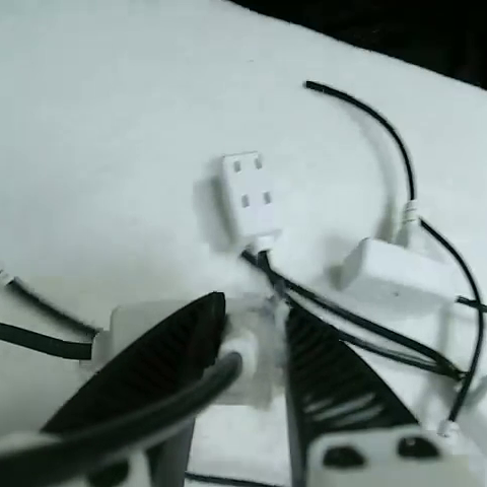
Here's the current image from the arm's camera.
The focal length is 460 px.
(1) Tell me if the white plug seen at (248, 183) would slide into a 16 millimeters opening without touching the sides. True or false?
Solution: False
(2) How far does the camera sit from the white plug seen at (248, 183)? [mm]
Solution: 239 millimeters
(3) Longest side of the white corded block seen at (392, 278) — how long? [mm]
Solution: 56 millimeters
